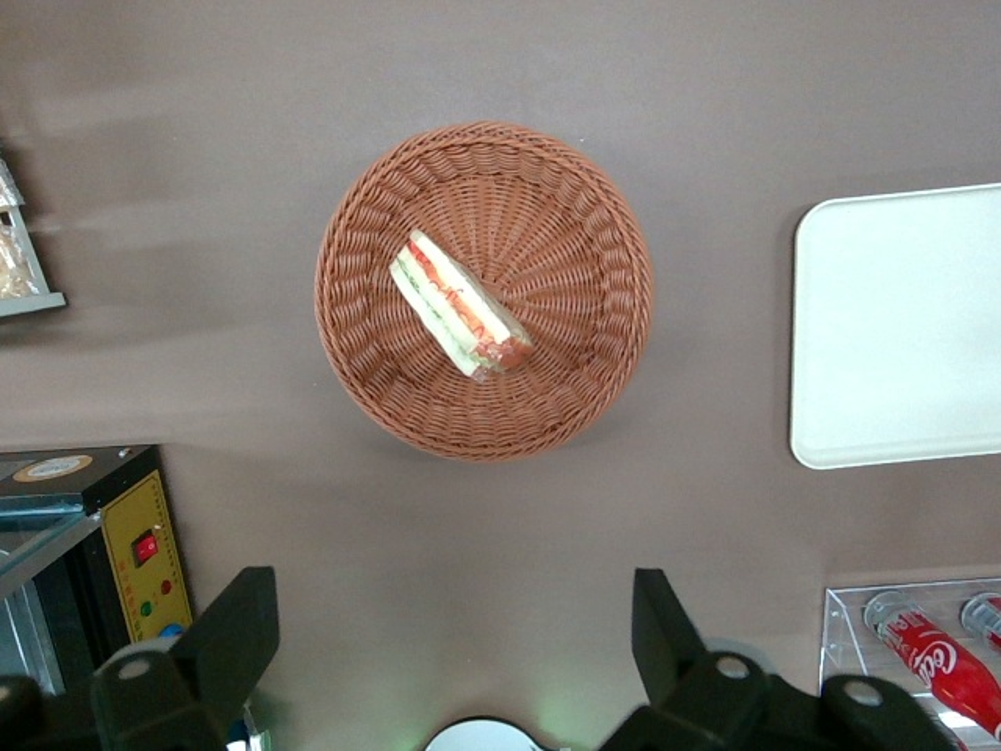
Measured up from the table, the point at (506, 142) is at 59 millimeters.
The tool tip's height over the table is 437 millimeters.
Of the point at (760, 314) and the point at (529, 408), the point at (529, 408) is higher.
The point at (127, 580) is 98 millimeters above the table.
